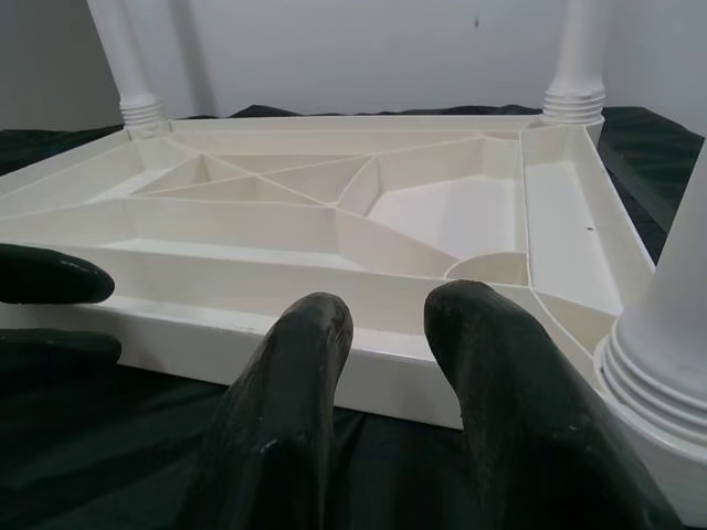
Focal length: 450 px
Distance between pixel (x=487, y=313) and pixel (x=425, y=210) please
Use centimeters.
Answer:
24.8 centimetres
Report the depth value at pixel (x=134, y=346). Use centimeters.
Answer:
20.6 centimetres
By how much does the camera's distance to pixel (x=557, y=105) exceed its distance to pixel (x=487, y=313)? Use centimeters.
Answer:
31.8 centimetres
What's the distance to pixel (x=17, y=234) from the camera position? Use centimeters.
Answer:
28.6 centimetres
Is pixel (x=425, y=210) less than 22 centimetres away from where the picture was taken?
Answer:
nope
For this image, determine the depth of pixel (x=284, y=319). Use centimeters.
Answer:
8.2 centimetres
